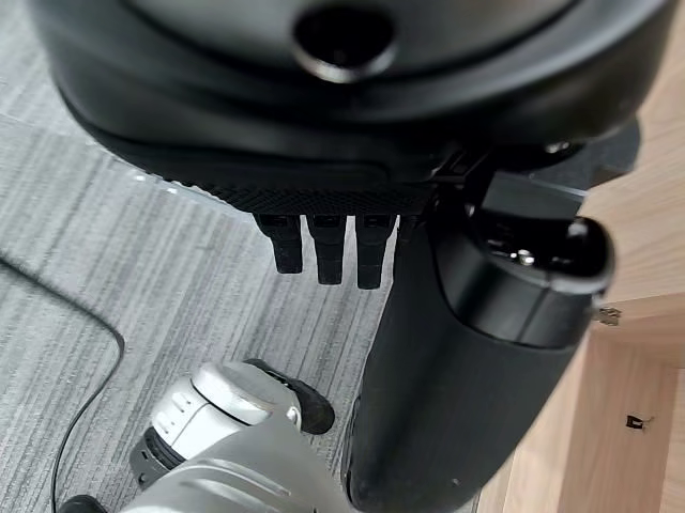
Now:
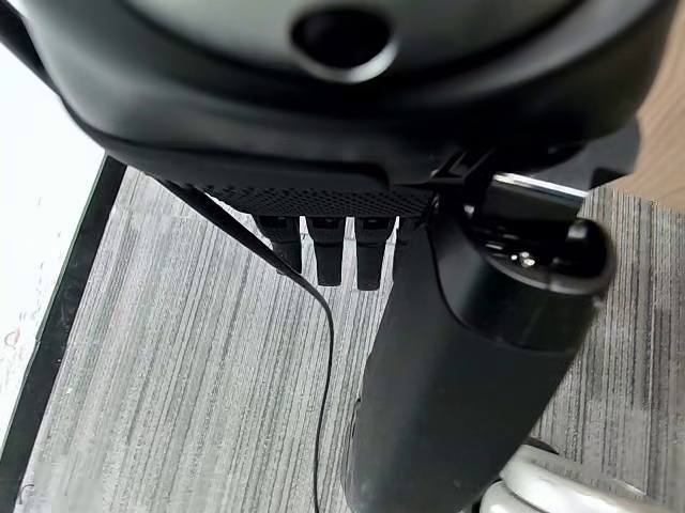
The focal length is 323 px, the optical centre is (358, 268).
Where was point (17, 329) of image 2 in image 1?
out of view
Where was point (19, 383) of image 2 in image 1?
out of view
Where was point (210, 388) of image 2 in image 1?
[5, 310]
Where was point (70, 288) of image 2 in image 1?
out of view
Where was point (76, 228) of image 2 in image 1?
out of view
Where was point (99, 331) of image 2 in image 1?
out of view
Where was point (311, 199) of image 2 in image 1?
on the gripper
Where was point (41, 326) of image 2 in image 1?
out of view
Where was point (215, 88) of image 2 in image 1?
on the gripper
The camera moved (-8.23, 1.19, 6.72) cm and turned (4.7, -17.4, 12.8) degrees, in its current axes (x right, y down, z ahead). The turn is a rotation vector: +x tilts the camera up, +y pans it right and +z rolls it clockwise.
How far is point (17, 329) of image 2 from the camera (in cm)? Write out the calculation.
Match in image 1: out of view, so can't triangulate
Depth: about 45.2 cm
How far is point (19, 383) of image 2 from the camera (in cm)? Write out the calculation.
Match in image 1: out of view, so can't triangulate
Depth: about 45.6 cm
